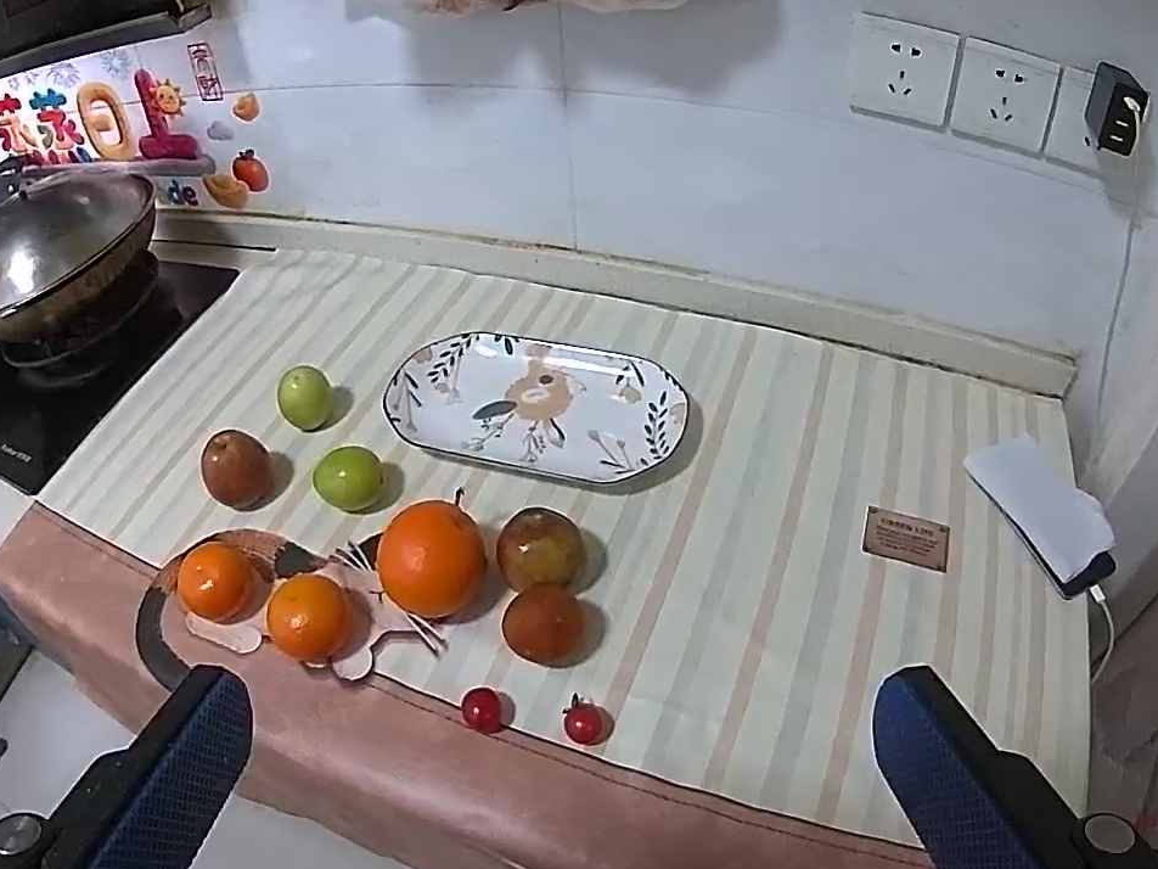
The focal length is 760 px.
Would someone be mistaken to describe the oval floral plate at (569, 413) as smaller than the round orange at (307, 616)? Answer: yes
If your backpack had only a little room left, which would be harder to squeeze in: the oval floral plate at (569, 413) or the round orange at (307, 616)? Answer: the oval floral plate
Which side, right or left, should the arm veer to avoid clipping the round orange at (307, 616)? Answer: right
